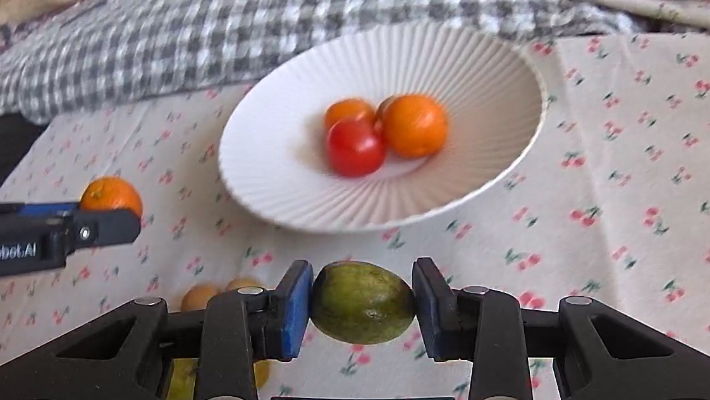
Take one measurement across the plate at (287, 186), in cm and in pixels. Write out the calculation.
Real span ~ 21.5 cm
Edge pixels: (218, 169), (546, 87)
Span in pixels = sqrt((546 - 218)**2 + (169 - 87)**2) = 338 px
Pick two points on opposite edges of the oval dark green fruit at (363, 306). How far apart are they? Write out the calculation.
Real span ~ 2.3 cm
Edge pixels: (359, 344), (368, 262)
Span in pixels = sqrt((368 - 359)**2 + (344 - 262)**2) = 82 px
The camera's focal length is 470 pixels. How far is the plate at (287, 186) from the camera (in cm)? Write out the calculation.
Distance = focal length * real span / span in pixels = 470 * 21.5 / 338 = 29.9 cm
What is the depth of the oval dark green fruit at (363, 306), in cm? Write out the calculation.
Distance = focal length * real span / span in pixels = 470 * 2.3 / 82 = 13.2 cm
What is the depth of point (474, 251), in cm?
25.4
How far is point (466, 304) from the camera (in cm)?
9.8
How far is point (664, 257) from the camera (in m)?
0.214
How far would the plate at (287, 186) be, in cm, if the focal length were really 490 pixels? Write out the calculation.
Distance = focal length * real span / span in pixels = 490 * 21.5 / 338 = 31.2 cm
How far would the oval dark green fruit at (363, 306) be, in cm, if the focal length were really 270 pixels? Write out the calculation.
Distance = focal length * real span / span in pixels = 270 * 2.3 / 82 = 7.6 cm
